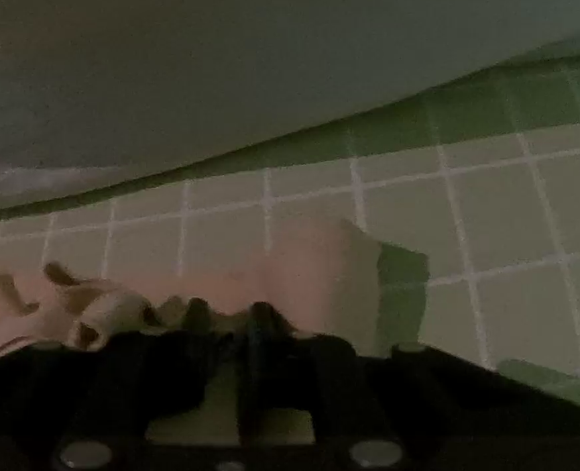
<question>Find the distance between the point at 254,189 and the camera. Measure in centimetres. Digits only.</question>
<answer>20.3</answer>
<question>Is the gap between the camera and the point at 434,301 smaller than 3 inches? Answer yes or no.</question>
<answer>no</answer>
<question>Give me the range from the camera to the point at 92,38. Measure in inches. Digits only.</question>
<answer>6.4</answer>
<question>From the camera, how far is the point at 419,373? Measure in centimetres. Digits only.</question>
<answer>8.2</answer>
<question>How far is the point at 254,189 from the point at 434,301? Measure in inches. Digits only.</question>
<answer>3.4</answer>
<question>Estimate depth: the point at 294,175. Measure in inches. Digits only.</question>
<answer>7.9</answer>
